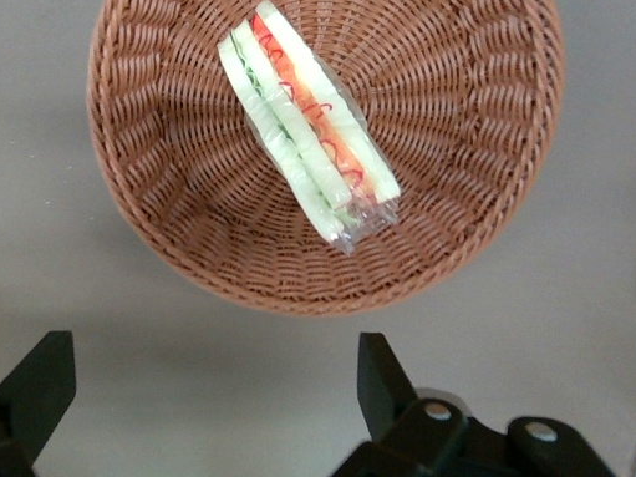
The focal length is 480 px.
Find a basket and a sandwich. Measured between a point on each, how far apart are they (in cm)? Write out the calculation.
Basket: pixel (167, 166), depth ≈ 35.1 cm
Sandwich: pixel (305, 135), depth ≈ 25.5 cm
Difference across the image ≈ 9.1 cm
Depth difference = 35.1 - 25.5 = 9.6 cm
Distance = sqrt(difference across the image^2 + depth difference^2) = sqrt(9.1^2 + 9.6^2) = 13.2 cm
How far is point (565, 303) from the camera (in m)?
0.41
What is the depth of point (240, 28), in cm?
30.2
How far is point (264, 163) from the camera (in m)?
0.35
